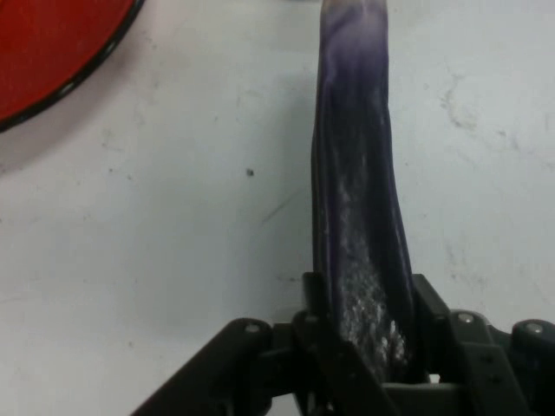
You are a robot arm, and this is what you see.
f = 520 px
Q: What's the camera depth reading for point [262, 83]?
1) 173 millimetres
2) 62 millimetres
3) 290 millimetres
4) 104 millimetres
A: 3)
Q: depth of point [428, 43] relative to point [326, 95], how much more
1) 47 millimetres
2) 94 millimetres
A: 2)
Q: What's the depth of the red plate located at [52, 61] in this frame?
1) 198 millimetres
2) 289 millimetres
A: 2)
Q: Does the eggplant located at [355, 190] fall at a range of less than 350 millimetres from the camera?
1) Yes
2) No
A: 1)
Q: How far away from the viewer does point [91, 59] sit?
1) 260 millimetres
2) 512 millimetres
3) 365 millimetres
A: 1)
